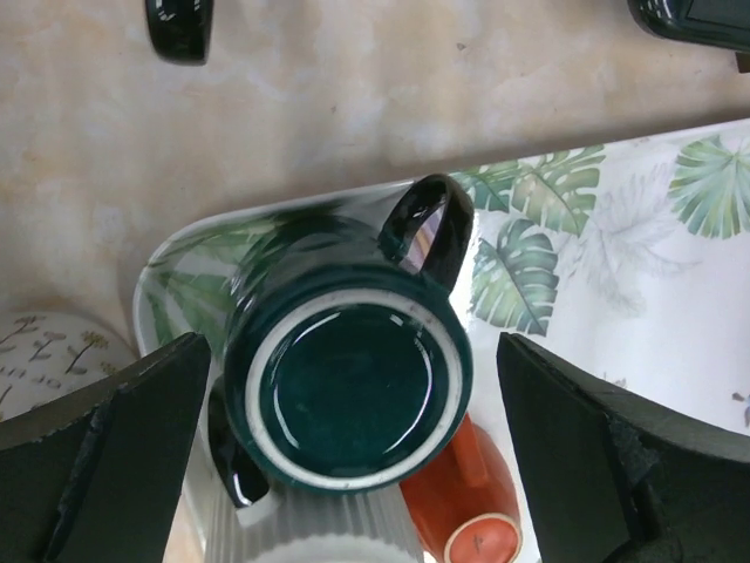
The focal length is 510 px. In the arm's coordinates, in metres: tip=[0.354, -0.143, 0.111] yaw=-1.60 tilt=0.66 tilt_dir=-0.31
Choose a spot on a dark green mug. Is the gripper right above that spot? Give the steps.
Dark green mug: at (352, 393)
Spot straight below the gripper: (347, 341)
Gap right in the image ≈ 0.002 m
Gap up in the image ≈ -0.018 m
Image right, in the arm's axes = (cos(yaw), sin(yaw)) = (cos(-1.60), sin(-1.60)) = (-0.029, -1.000)
Image up, in the arm's axes = (-sin(yaw), cos(yaw)) = (1.000, -0.029)
Move = gap right * image right + gap up * image up = 0.002 * (-0.029, -1.000) + (-0.018) * (1.000, -0.029) = (-0.018, -0.001) m
Goal = tip + move = (0.354, -0.143) + (-0.018, -0.001) = (0.336, -0.144) m
Length of the move = sqrt((-0.018)^2 + (-0.001)^2) = 0.018 m
Lined up (within 0.02 m)? 0.018 < 0.02, so yes
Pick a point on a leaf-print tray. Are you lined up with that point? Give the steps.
Leaf-print tray: at (666, 270)
Spot straight below the gripper: (347, 341)
Gap right in the image ≈ 0.192 m
Gap up in the image ≈ -0.004 m
Image right, in the arm's axes = (cos(yaw), sin(yaw)) = (cos(-1.60), sin(-1.60)) = (-0.029, -1.000)
Image up, in the arm's axes = (-sin(yaw), cos(yaw)) = (1.000, -0.029)
Move = gap right * image right + gap up * image up = 0.192 * (-0.029, -1.000) + (-0.004) * (1.000, -0.029) = (-0.010, -0.192) m
Goal = tip + move = (0.354, -0.143) + (-0.010, -0.192) = (0.344, -0.335) m
Length of the move = sqrt((-0.010)^2 + (-0.192)^2) = 0.192 m
Lined up (within 0.02 m)? 0.192 >= 0.02, so no
